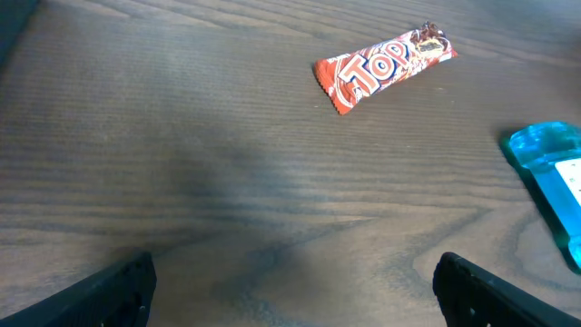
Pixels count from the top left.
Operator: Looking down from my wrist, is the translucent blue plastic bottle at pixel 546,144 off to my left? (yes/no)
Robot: No.
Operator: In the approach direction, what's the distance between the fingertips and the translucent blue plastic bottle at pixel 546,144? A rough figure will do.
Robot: 17cm forward.
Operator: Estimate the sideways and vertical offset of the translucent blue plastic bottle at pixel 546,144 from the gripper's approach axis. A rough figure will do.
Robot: 23cm right, 3cm down.
